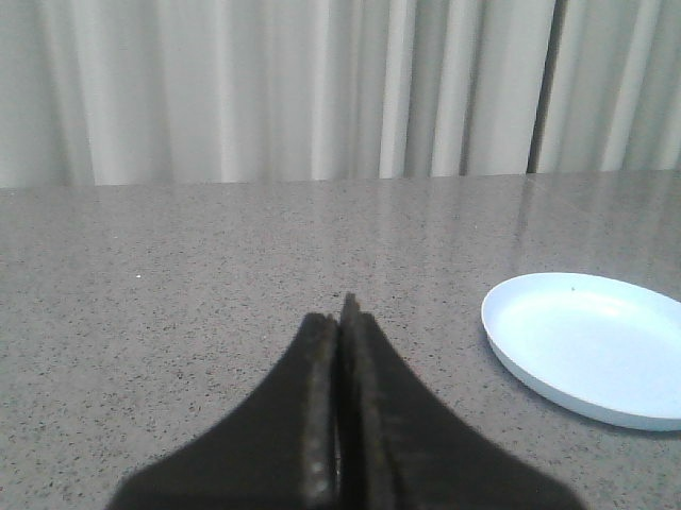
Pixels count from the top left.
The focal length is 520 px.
[request] Which of the two, the point at (x=557, y=349) or the point at (x=640, y=107), is further from the camera?
[reply] The point at (x=640, y=107)
[request] Which of the two, the point at (x=76, y=49) or the point at (x=587, y=62), is further from the camera?
[reply] The point at (x=587, y=62)
[request] Which of the two, the point at (x=626, y=357) or the point at (x=394, y=395), is further from the camera?
[reply] The point at (x=626, y=357)
[request] Tell me the distance between the camera and the point at (x=630, y=250). I need it in centimetres. Round it.
[reply] About 57cm
[request] I'd like to know the distance between the point at (x=640, y=107) and the point at (x=626, y=357). I need it in centimetres. Round it.
[reply] About 59cm
